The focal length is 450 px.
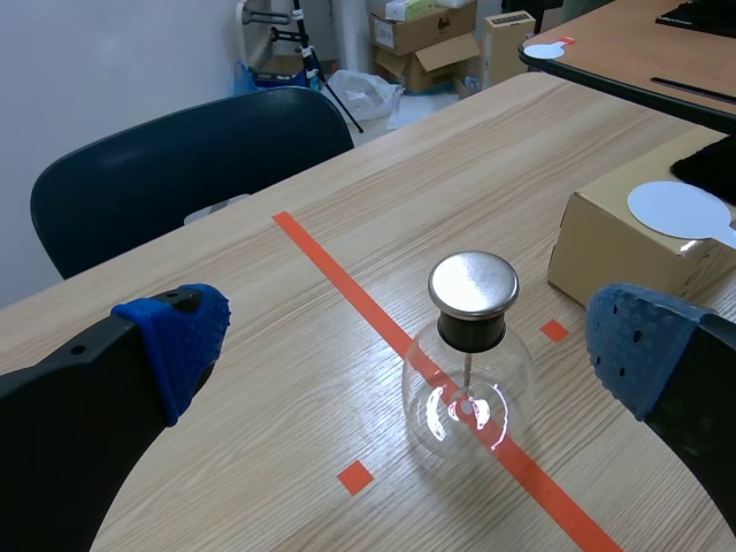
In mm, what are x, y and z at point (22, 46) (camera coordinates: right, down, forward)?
(-862, -589, 1107)

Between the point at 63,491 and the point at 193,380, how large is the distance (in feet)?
0.11

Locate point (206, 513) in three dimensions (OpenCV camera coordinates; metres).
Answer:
(-0.120, 0.167, 0.325)

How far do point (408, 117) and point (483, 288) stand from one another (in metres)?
2.02

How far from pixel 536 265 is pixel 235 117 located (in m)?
0.45

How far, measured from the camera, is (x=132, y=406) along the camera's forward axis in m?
0.08

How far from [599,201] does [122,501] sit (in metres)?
0.44

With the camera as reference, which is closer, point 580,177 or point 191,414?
point 191,414

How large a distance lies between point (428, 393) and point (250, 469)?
0.15 m

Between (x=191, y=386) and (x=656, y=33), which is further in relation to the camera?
(x=656, y=33)

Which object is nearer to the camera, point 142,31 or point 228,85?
point 142,31

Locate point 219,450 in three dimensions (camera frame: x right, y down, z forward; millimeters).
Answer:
(-121, 132, 357)

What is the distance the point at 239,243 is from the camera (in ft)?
1.73

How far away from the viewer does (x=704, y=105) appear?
0.63 meters

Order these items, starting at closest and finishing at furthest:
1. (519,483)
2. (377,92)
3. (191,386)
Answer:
(191,386)
(519,483)
(377,92)

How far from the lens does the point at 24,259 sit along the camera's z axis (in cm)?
137.0

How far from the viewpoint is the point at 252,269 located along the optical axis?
0.50 meters

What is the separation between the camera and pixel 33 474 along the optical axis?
64mm

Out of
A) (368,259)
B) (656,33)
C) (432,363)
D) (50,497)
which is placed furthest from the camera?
(656,33)

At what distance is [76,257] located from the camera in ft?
1.85

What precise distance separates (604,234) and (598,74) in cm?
50.5

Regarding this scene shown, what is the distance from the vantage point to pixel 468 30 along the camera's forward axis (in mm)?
2132

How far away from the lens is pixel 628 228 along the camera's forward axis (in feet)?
1.12
